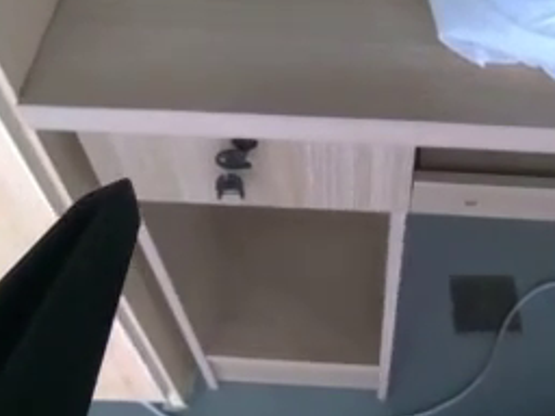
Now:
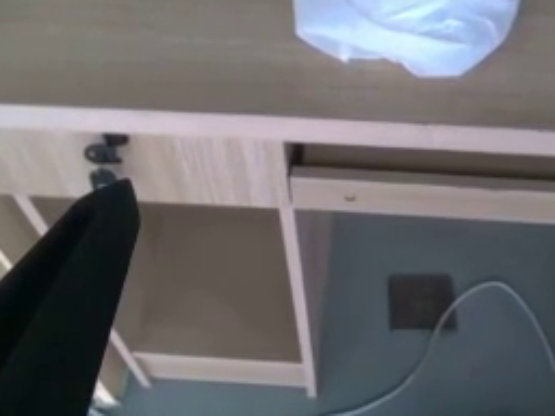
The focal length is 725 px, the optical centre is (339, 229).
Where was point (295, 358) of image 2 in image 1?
[373, 361]
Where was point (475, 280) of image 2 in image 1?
[538, 281]
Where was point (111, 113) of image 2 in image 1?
[247, 119]
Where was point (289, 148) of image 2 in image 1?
[416, 153]
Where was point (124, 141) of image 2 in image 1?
[253, 146]
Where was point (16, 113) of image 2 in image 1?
[152, 119]
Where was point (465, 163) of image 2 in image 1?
out of view
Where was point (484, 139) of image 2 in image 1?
out of view
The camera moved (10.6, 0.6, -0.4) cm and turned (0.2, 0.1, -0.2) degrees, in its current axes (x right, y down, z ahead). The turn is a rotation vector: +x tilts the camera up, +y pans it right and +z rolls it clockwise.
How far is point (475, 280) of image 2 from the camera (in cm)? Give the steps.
Same point in image 1: (538, 281)
Lens distortion: small
With the camera's turn undone = (538, 281) rotated by (-0.2, -0.1, 0.2) degrees = (537, 284)
Parallax in x = 537 - 475 = 62 px
Pixels from centre = 537 - 339 = 198 px
Depth = (focal length × move right - pixels from centre × move ahead) / parallax = (725 × 10.6 - 198 × (-0.4)) / 62 = (7685 - (-79.2)) / 62 = 7764.2 / 62 = 125.2 cm
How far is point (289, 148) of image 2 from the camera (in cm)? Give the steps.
Same point in image 1: (416, 153)
Lens distortion: small
With the camera's turn undone = (416, 153) rotated by (-0.2, -0.1, 0.2) degrees = (415, 156)
Parallax in x = 415 - 289 = 126 px
Pixels from centre = 415 - 339 = 76 px
Depth = (focal length × move right - pixels from centre × move ahead) / parallax = (725 × 10.6 - 76 × (-0.4)) / 126 = (7685 - (-30.4)) / 126 = 7715.4 / 126 = 61.2 cm
